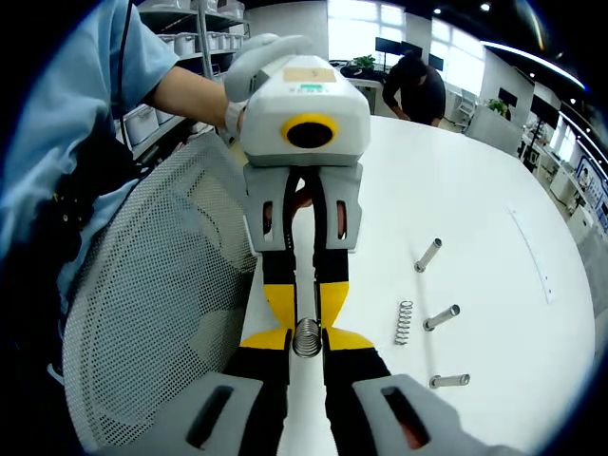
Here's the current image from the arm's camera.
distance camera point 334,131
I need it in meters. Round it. 0.09 m
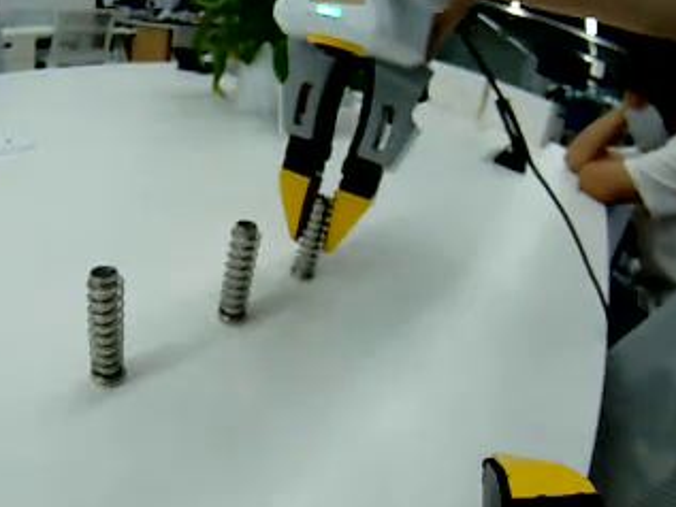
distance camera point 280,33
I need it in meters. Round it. 0.63 m
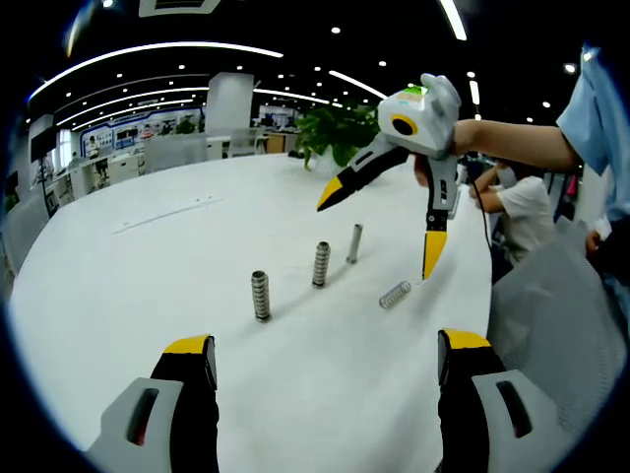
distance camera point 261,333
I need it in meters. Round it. 0.18 m
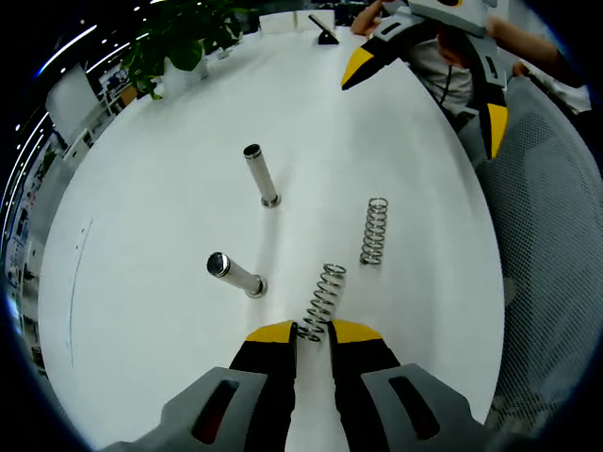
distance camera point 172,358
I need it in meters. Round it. 0.11 m
